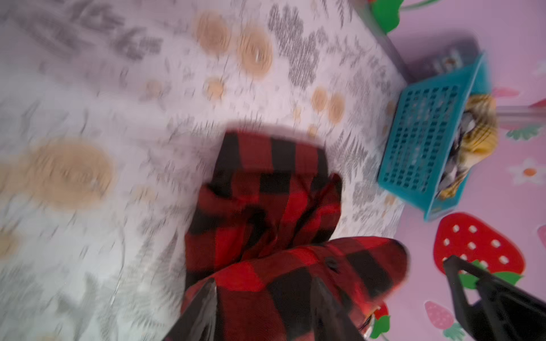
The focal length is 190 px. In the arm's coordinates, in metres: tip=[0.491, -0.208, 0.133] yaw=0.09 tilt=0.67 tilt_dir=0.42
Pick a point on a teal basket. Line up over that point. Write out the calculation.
Teal basket: at (433, 100)
Spot straight below the gripper: (192, 205)
Gap right in the image ≈ 0.393 m
Gap up in the image ≈ 0.105 m
Image right, in the arm's axes = (cos(yaw), sin(yaw)) = (cos(0.09), sin(0.09)) = (0.996, 0.090)
Image up, in the arm's axes = (-sin(yaw), cos(yaw)) = (-0.090, 0.996)
Move = gap right * image right + gap up * image up = 0.393 * (0.996, 0.090) + 0.105 * (-0.090, 0.996) = (0.382, 0.140) m
Target = tip + move = (0.491, -0.208) + (0.382, 0.140) = (0.873, -0.068) m
Distance to move = sqrt(0.382^2 + 0.140^2) = 0.407 m
Lined up before the move (within 0.02 m)? 0.407 >= 0.02, so no
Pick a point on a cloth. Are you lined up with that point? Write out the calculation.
Cloth: at (268, 205)
Spot straight below the gripper: (192, 205)
Gap right in the image ≈ 0.079 m
Gap up in the image ≈ -0.015 m
Image right, in the arm's axes = (cos(yaw), sin(yaw)) = (cos(0.09), sin(0.09)) = (0.996, 0.090)
Image up, in the arm's axes = (-sin(yaw), cos(yaw)) = (-0.090, 0.996)
Move = gap right * image right + gap up * image up = 0.079 * (0.996, 0.090) + (-0.015) * (-0.090, 0.996) = (0.080, -0.008) m
Target = tip + move = (0.491, -0.208) + (0.080, -0.008) = (0.571, -0.216) m
Distance to move = sqrt(0.080^2 + (-0.008)^2) = 0.080 m
Lined up (within 0.02 m)? 0.080 >= 0.02, so no
